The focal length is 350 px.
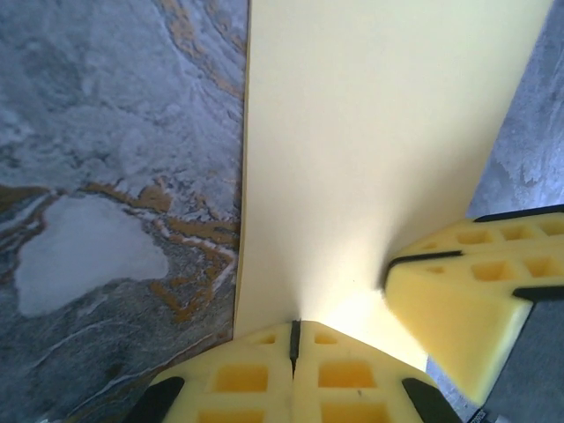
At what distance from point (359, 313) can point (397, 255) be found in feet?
0.075

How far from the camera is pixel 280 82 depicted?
2.42 inches

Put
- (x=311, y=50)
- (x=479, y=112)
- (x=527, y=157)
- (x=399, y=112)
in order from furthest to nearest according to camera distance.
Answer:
(x=527, y=157), (x=479, y=112), (x=399, y=112), (x=311, y=50)

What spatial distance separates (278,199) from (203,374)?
37 mm

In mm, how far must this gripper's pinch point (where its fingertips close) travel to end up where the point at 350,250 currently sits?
29

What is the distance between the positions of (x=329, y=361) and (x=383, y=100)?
0.059 m

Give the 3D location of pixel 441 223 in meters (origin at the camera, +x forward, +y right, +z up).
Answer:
(0.127, 0.057, -0.004)

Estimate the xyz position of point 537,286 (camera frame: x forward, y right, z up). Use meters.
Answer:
(0.082, 0.060, -0.018)

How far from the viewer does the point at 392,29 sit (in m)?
0.074

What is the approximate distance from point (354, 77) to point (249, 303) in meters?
0.054

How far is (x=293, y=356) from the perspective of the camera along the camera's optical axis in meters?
0.070

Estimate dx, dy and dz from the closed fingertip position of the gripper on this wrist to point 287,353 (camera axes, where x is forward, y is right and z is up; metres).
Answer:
(-0.021, -0.001, 0.006)

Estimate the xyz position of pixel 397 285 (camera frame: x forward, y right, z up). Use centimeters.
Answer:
(10.8, 3.5, -2.3)

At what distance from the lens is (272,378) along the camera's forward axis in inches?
2.50

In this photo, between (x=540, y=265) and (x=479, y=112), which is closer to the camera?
(x=540, y=265)

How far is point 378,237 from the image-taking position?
103 millimetres

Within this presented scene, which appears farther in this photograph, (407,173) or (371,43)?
(407,173)

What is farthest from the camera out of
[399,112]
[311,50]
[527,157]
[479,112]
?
[527,157]

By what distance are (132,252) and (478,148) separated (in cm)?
11.9

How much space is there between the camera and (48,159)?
0.144 feet

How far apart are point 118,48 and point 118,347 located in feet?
0.161

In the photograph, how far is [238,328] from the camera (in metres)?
0.079

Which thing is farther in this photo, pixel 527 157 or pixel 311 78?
pixel 527 157

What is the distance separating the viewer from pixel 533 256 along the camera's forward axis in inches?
3.68

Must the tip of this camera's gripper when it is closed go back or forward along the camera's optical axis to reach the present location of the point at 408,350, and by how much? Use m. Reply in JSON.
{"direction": "forward", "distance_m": 0.062}

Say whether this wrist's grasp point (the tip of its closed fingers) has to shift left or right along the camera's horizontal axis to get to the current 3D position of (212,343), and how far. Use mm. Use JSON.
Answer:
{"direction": "left", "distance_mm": 17}

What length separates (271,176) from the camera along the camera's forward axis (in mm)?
68
